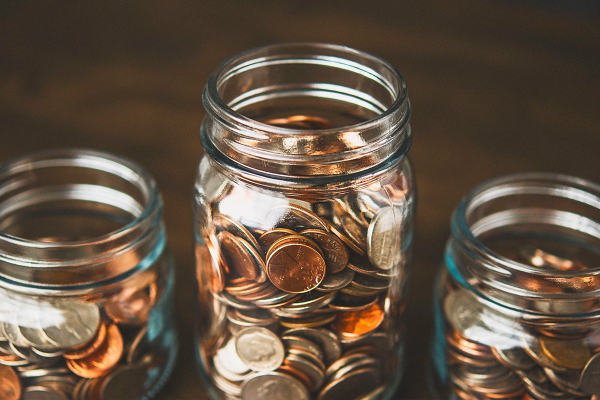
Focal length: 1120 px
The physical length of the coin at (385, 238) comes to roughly 2.1 cm.
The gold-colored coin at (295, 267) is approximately 1.9 cm in width.
